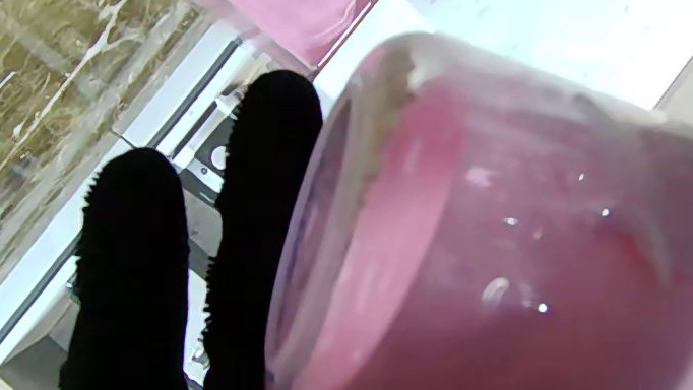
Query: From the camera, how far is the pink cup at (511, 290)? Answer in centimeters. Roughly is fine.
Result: 7 cm
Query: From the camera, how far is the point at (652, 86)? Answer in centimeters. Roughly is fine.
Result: 48 cm
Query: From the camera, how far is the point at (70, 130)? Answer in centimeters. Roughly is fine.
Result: 38 cm
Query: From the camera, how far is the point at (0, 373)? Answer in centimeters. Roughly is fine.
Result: 51 cm
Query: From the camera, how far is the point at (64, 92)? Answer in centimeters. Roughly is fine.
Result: 32 cm
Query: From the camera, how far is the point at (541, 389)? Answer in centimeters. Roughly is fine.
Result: 7 cm
